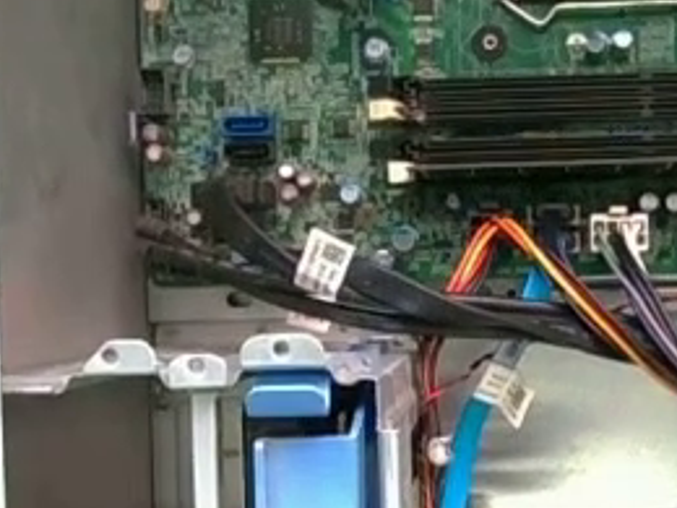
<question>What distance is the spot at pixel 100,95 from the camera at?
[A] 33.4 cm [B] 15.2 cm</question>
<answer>A</answer>
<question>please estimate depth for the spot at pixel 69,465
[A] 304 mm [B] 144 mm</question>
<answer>A</answer>
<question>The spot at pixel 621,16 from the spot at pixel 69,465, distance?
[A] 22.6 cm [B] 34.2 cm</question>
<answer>A</answer>
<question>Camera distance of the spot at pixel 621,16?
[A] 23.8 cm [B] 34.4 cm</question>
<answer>B</answer>
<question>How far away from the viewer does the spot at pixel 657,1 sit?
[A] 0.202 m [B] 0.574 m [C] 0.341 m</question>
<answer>C</answer>
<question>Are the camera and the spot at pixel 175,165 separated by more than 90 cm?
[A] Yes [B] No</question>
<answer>B</answer>
